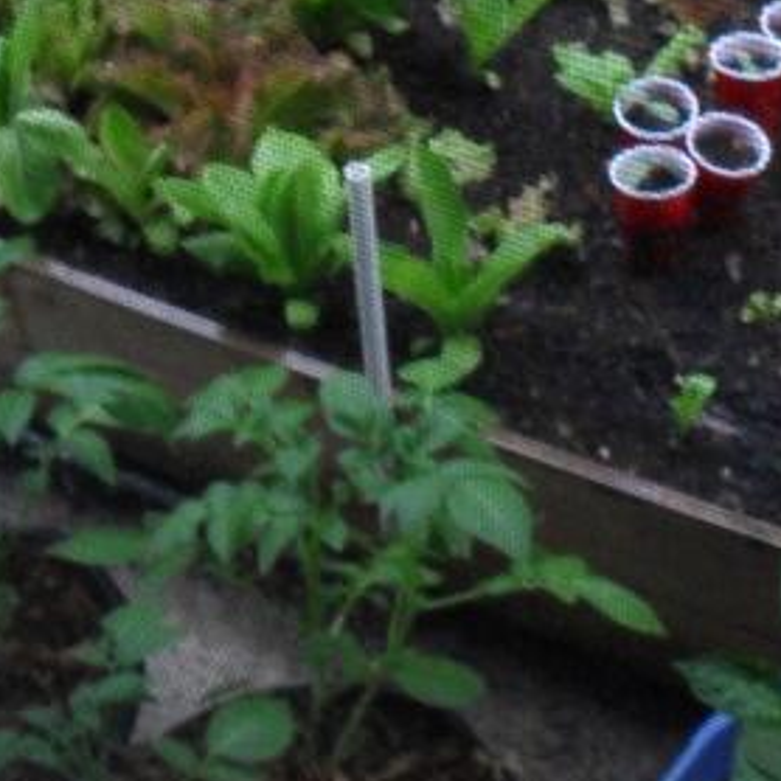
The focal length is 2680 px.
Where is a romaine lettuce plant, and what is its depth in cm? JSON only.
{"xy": [271, 220], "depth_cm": 265.5}
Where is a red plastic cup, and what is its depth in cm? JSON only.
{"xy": [653, 198], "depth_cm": 272.4}
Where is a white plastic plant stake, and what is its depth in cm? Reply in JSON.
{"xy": [369, 276], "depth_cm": 232.5}
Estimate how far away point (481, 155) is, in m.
2.881
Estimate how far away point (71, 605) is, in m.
2.422
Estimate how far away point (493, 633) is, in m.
2.718
